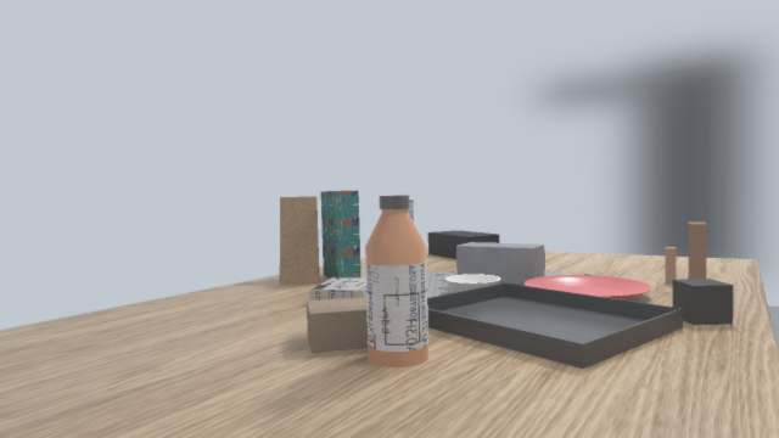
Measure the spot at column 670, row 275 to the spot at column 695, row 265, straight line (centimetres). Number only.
4.5
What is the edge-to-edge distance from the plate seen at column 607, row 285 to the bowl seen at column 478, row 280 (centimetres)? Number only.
3.7
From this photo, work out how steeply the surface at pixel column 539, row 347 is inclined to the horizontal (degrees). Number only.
90
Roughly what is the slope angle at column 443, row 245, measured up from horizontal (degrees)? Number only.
90
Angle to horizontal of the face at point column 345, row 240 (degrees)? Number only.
90
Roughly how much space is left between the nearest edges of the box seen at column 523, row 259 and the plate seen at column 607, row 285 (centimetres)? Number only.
1.5
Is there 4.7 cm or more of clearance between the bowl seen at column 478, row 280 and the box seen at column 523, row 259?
yep
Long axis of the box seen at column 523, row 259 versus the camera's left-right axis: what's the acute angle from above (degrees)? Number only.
31
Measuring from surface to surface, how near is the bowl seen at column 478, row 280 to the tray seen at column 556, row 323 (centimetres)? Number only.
1.0
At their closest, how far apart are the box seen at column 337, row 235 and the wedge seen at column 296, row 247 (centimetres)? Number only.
1.5
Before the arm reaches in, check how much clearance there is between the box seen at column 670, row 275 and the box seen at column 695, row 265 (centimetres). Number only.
1.8
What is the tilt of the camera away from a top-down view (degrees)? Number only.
87
